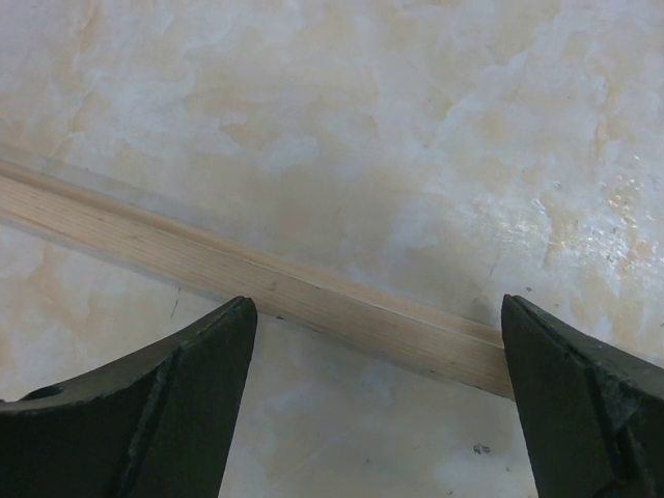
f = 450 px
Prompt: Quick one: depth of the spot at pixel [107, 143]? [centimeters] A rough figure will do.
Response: 20 centimeters

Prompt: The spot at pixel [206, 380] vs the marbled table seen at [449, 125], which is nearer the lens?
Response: the spot at pixel [206, 380]

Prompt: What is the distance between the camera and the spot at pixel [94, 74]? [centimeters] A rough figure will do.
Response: 20 centimeters

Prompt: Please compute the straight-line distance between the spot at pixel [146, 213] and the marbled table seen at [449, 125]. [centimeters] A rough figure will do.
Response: 13 centimeters

